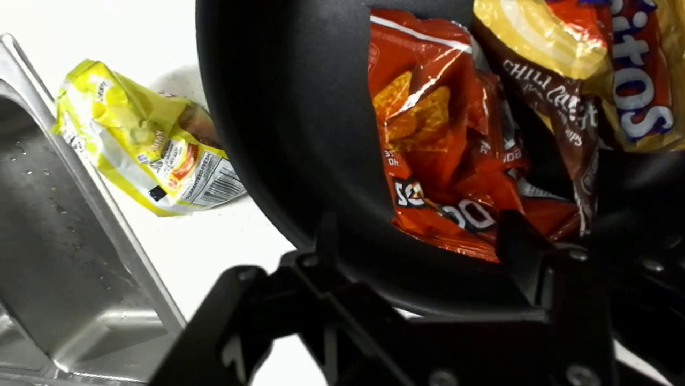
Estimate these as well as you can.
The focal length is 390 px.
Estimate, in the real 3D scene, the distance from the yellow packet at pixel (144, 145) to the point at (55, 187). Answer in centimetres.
47.7 centimeters
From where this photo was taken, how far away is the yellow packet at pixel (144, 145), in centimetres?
26.0 centimeters
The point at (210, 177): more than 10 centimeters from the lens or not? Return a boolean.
True
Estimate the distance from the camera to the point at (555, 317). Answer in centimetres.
8.9 centimeters
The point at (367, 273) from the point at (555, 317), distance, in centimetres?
16.6 centimeters
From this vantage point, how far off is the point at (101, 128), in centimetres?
25.3 centimeters
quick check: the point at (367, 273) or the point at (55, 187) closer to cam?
The point at (367, 273)
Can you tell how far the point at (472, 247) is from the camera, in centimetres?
20.7 centimeters
